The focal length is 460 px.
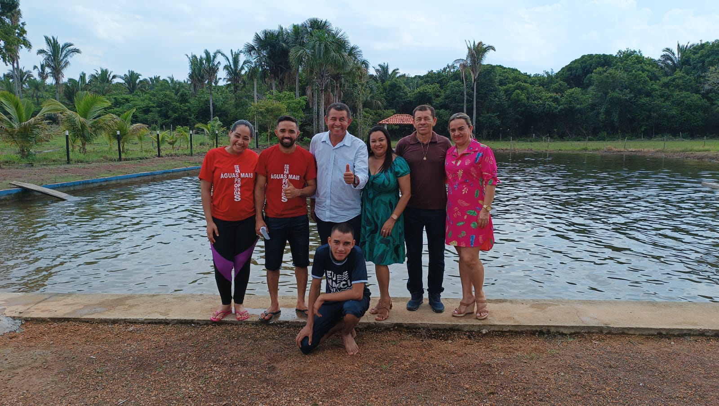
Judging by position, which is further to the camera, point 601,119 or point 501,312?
point 601,119

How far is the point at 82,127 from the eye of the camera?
18.9 metres

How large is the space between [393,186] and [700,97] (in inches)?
1807

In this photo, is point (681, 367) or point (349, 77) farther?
point (349, 77)

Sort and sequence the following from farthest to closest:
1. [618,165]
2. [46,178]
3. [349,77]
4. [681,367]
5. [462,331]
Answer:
[349,77] > [618,165] > [46,178] > [462,331] > [681,367]

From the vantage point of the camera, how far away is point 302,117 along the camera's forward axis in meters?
32.9

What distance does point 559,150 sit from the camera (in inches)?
1347

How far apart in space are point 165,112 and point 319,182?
43116mm

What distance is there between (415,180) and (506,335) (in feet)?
4.56

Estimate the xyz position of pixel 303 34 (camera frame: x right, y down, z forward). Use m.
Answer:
(-4.31, -12.98, 35.75)

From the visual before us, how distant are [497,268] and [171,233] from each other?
5641mm

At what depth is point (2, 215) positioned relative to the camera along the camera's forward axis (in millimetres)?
9625

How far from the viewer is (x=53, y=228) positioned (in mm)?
8492

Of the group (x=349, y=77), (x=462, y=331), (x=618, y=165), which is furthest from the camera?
(x=349, y=77)

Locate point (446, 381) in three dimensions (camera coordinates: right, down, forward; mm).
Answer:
(534, 1091, 2846)

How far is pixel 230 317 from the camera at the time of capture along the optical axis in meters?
3.81

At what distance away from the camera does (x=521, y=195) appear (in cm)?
1316

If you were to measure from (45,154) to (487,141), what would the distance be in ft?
114

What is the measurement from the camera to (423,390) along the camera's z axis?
9.03 feet

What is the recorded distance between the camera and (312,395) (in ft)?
8.86

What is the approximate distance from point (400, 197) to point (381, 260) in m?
0.55

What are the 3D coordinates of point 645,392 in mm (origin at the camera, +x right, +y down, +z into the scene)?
(1647, 1089, 2666)

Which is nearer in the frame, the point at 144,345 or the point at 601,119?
the point at 144,345
